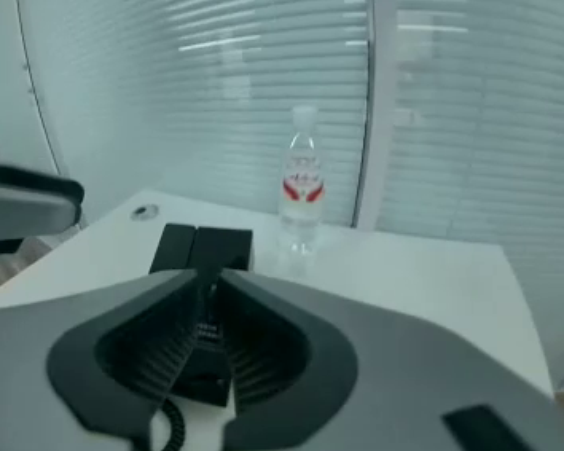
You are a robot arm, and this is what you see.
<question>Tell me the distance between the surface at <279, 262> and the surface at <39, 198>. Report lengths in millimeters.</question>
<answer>I get 348 mm.</answer>
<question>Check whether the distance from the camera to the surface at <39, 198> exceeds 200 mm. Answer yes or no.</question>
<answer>no</answer>
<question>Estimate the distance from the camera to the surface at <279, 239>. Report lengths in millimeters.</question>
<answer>About 454 mm.</answer>
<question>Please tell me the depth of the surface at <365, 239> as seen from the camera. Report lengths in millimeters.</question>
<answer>450 mm from the camera.</answer>
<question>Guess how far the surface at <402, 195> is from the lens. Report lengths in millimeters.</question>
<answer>422 mm from the camera.</answer>
